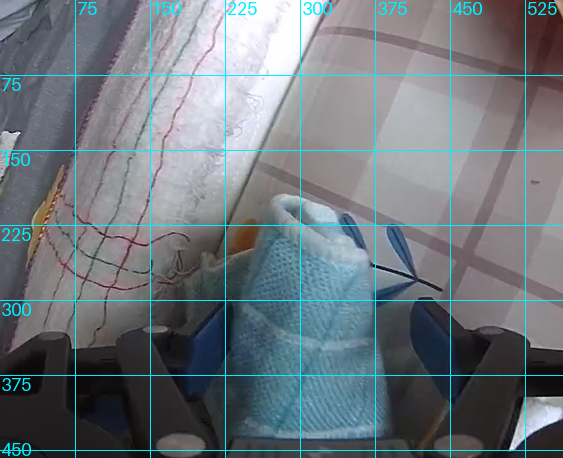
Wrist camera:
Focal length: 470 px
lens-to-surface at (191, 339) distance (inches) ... 4.1
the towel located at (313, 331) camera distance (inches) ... 5.0
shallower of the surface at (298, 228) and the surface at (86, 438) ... surface at (86, 438)
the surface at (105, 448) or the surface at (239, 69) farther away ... surface at (239, 69)
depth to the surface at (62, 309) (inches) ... 7.8
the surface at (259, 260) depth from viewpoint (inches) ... 5.1
